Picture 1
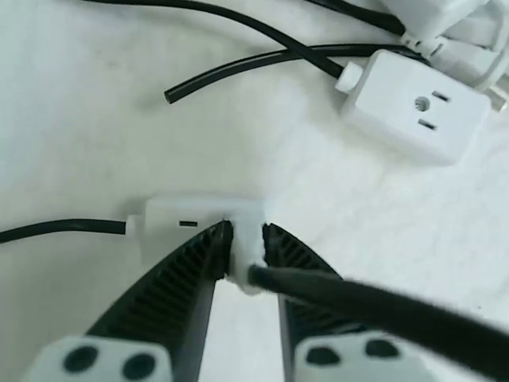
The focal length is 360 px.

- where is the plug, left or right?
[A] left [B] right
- B
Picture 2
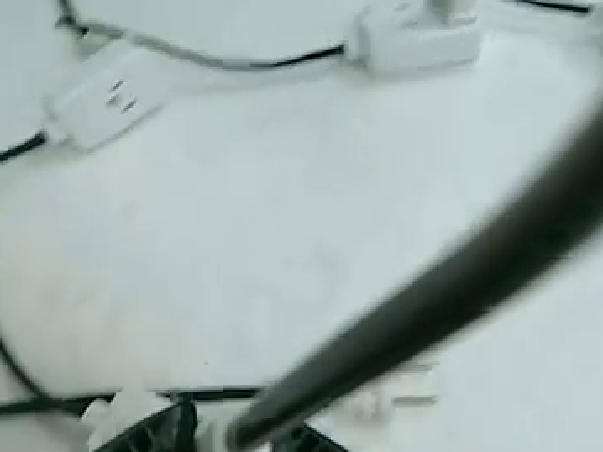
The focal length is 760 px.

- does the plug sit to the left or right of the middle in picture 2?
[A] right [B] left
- B
